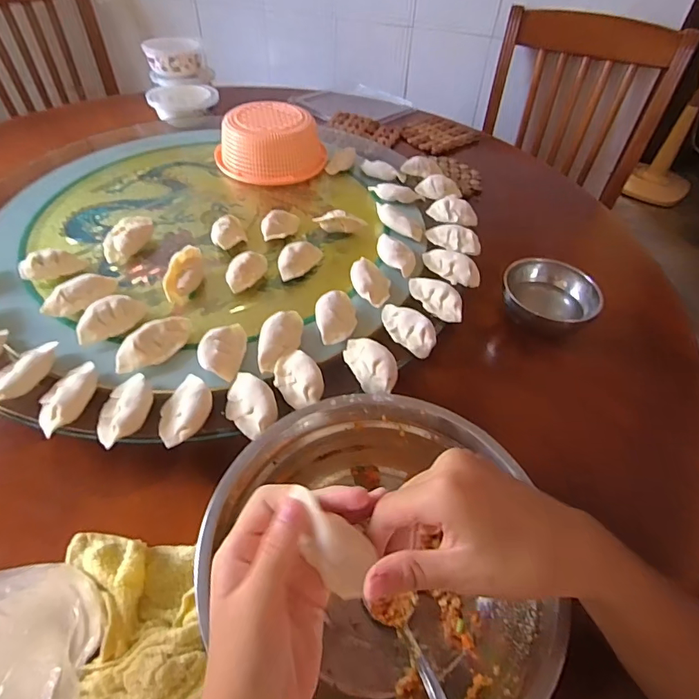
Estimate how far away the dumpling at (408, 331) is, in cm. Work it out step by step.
Edges: (382, 309), (434, 346)
Actual size ≈ 6.7 cm
Size in the image = √((434 - 382)² + (346 - 309)²) = 64 px
Focal length ≈ 460 px
Depth = focal length · actual size / size in the image = 460 · 6.7 / 64 = 48.2 cm
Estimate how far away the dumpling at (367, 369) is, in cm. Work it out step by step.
Edges: (370, 339), (371, 394)
Actual size ≈ 5.3 cm
Size in the image = √((371 - 370)² + (394 - 339)²) = 55 px
Depth = focal length · actual size / size in the image = 460 · 5.3 / 55 = 44.3 cm
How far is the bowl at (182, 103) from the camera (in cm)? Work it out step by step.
Edges: (145, 100), (219, 100)
Actual size ≈ 14.1 cm
Size in the image = 219 - 145 = 74 px
Depth = focal length · actual size / size in the image = 460 · 14.1 / 74 = 87.6 cm
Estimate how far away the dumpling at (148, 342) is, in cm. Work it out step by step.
Edges: (115, 355), (190, 332)
Actual size ≈ 7.6 cm
Size in the image = √((190 - 115)² + (355 - 332)²) = 78 px
Depth = focal length · actual size / size in the image = 460 · 7.6 / 78 = 44.8 cm
